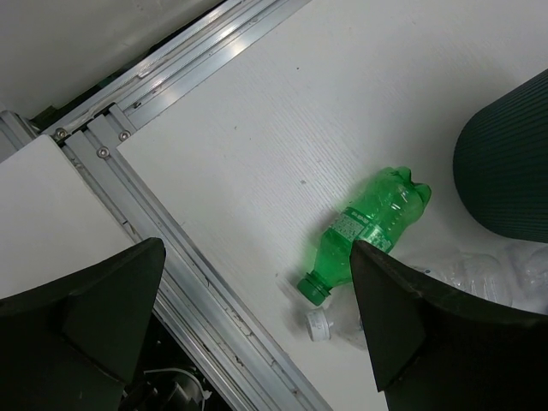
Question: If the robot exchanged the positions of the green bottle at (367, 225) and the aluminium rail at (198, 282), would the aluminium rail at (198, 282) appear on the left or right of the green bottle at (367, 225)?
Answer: Right

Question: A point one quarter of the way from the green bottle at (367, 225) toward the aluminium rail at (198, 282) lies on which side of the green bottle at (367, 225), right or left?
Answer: Left

